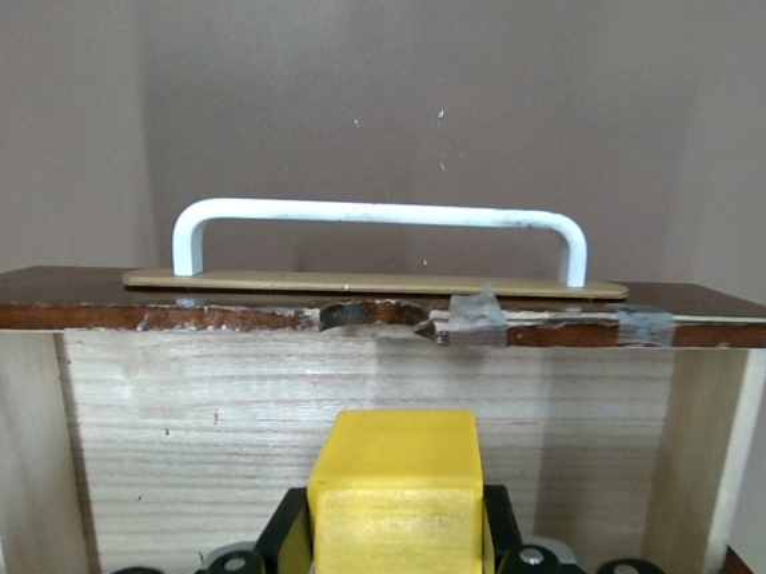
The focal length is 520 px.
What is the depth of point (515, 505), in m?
0.275
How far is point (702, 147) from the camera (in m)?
0.350
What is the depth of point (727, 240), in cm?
37.1
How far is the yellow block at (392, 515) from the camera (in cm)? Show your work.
True size ≈ 5.0 cm
Edge pixels: (310, 515), (486, 515)
Apparent size = 486 - 310 = 176 px
Depth = focal length · true size / apparent size = 520 · 5.0 / 176 = 14.8 cm
